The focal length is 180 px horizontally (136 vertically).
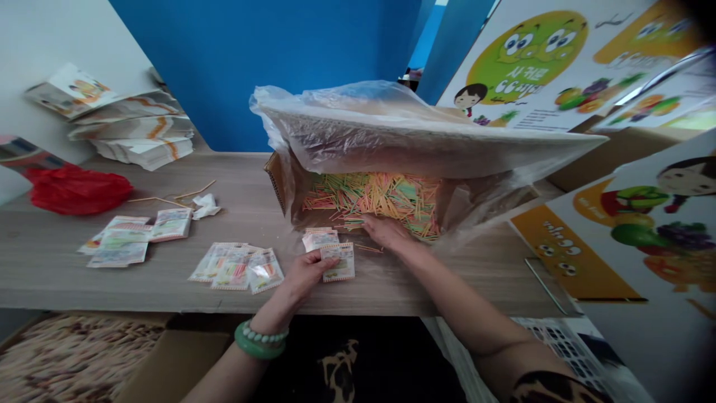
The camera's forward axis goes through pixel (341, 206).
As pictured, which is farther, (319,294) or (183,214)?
(183,214)

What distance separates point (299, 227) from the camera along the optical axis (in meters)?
0.427

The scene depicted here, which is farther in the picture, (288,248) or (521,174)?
(288,248)

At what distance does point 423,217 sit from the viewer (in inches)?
18.42

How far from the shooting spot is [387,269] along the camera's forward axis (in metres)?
0.386

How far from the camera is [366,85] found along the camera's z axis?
259 mm

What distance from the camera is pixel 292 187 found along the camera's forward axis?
286mm

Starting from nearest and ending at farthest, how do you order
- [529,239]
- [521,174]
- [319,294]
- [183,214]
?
[521,174] < [319,294] < [183,214] < [529,239]

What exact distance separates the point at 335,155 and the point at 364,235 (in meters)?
0.299

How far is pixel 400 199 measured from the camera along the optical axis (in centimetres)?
46.9

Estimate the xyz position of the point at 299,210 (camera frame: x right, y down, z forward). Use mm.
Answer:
(-111, 14, 464)

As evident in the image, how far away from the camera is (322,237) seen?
413 mm

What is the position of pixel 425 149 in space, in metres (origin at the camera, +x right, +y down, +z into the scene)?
(0.090, -0.080, 0.187)

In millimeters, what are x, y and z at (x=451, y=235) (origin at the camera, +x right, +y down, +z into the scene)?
(222, 79, 356)

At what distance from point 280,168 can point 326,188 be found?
0.791 feet

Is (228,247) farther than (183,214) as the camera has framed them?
No

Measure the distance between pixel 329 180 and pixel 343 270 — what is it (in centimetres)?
31.6

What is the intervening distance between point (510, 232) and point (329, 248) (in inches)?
21.20

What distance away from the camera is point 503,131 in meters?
0.177

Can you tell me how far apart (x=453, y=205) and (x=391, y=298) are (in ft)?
0.907

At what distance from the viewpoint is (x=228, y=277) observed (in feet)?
1.117

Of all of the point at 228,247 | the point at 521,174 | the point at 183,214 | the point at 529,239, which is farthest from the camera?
the point at 529,239

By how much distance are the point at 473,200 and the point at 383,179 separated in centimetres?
21.7
